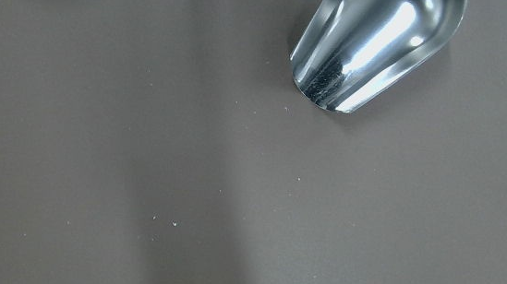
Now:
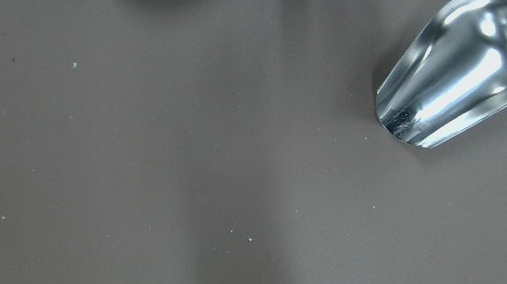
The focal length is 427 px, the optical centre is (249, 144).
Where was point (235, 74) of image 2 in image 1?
[144, 49]
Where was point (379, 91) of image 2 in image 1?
[293, 56]
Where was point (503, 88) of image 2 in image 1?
[421, 40]
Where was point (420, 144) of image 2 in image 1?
[342, 109]
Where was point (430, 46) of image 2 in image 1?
[343, 0]
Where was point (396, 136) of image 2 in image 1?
[317, 103]
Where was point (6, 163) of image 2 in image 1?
out of view
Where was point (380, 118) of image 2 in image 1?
[298, 83]
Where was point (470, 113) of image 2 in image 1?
[388, 72]
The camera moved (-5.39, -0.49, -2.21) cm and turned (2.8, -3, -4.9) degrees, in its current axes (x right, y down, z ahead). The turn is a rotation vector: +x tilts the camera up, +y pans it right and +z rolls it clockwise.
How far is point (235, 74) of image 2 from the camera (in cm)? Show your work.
Match in image 1: (144, 49)
Lens distortion: small
Corrected for the turn = (144, 49) rotated by (-2.8, 3, 4.9) degrees = (176, 64)
Parallax in x = 176 - 235 = -59 px
Pixels from centre = 176 - 249 = -73 px
Depth = (focal length * move right - pixels from centre * move ahead) / parallax = (427 * (-5.39) - (-73) * (-2.21)) / (-59) = (-2301.53 - 161.33) / (-59) = -2462.86 / (-59) = 41.7 cm
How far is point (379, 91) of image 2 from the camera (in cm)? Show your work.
Match in image 1: (293, 56)
Lens distortion: small
Corrected for the turn = (293, 56) rotated by (-2.8, 3, 4.9) degrees = (322, 82)
Parallax in x = 322 - 379 = -57 px
Pixels from centre = 322 - 249 = 73 px
Depth = (focal length * move right - pixels from centre * move ahead) / parallax = (427 * (-5.39) - 73 * (-2.21)) / (-57) = (-2301.53 - (-161.33)) / (-57) = -2140.2 / (-57) = 37.5 cm
